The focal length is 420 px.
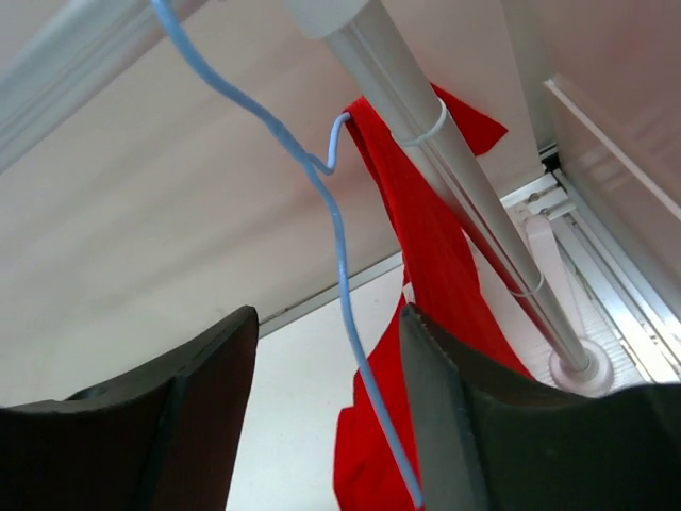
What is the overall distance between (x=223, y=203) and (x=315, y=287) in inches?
9.00

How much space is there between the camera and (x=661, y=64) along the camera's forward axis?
26.4 cm

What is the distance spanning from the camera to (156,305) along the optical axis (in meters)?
0.645

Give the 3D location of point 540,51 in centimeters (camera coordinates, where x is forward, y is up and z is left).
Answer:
(43.7, 21.7, -20.7)

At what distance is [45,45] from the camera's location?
0.110m

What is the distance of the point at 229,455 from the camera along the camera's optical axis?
0.112 meters

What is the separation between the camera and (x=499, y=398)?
0.220 feet

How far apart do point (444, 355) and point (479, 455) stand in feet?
0.105

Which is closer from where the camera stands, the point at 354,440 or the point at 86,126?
the point at 86,126

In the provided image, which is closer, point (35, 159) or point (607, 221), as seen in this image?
point (35, 159)

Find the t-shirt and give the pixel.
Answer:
[426, 245]

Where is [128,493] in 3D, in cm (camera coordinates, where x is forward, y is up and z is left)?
(6.5, -3.7, 3.4)

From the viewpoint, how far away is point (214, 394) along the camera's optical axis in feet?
0.326

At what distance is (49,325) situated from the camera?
2.072 ft

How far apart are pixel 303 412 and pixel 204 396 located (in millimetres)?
537

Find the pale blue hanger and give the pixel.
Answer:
[338,234]

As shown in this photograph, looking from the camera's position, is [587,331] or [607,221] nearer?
[587,331]

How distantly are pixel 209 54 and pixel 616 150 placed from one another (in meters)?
0.385

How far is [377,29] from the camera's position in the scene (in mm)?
118
